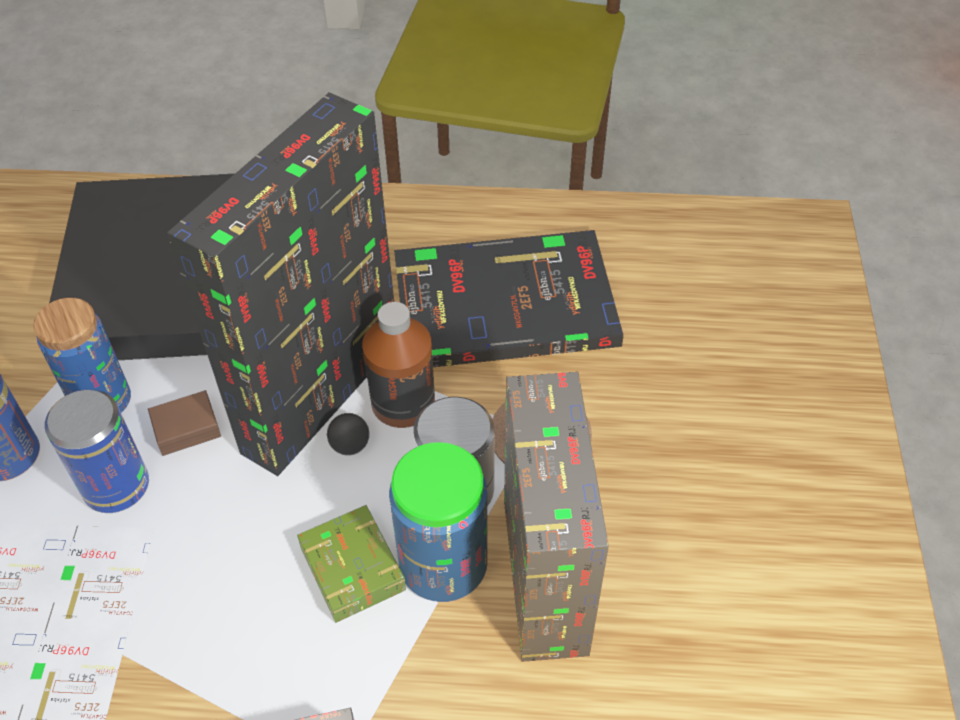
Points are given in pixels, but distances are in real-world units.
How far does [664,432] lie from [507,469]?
0.218 metres

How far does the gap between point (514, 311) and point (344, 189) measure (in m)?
0.300

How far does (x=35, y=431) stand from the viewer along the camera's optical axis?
1.130m

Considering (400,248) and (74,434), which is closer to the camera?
(74,434)

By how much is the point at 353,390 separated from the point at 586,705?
406mm

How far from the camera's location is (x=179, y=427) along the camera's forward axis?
3.616 feet

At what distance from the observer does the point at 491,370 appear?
117.5cm

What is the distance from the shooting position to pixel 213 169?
2.673 m

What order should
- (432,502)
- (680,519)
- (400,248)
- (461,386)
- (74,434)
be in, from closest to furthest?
1. (432,502)
2. (74,434)
3. (680,519)
4. (461,386)
5. (400,248)

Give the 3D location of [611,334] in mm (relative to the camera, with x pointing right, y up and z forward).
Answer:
(141, 27, 1178)

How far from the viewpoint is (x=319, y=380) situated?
42.48 inches

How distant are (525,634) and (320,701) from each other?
7.49 inches

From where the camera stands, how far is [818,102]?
2810mm

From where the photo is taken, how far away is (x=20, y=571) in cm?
103.2

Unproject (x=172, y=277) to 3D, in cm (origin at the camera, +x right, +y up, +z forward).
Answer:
(-33.9, 9.1, 120.7)

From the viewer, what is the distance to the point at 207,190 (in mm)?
1292

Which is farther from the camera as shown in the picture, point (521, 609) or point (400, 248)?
point (400, 248)
